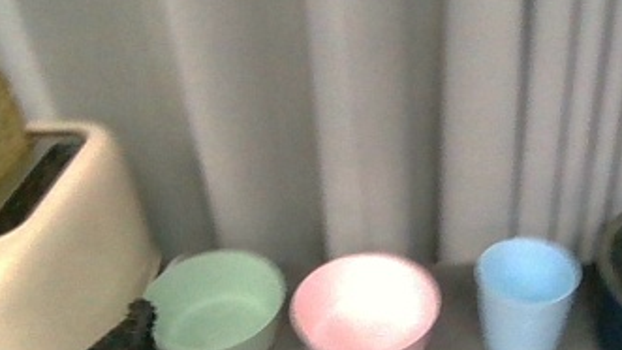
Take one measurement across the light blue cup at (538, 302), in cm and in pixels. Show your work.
Real size: about 6.6 cm
Edge pixels: (480, 302), (570, 302)
Size in pixels = 570 - 480 = 90 px
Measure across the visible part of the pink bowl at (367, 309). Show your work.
Real size: about 11.5 cm
Edge pixels: (290, 318), (436, 318)
Size in pixels = 436 - 290 = 146 px
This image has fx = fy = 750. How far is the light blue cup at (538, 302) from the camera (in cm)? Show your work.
Distance = focal length * real size / size in pixels = 750 * 6.6 / 90 = 55.0 cm
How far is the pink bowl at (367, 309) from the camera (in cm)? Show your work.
Distance = focal length * real size / size in pixels = 750 * 11.5 / 146 = 59.1 cm
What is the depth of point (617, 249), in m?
0.567
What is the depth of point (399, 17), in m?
0.580
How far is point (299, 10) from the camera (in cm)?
60.7
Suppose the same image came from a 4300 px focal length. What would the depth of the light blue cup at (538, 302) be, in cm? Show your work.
Distance = focal length * real size / size in pixels = 4300 * 6.6 / 90 = 315.3 cm
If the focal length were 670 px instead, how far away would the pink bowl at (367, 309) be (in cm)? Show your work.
Distance = focal length * real size / size in pixels = 670 * 11.5 / 146 = 52.8 cm
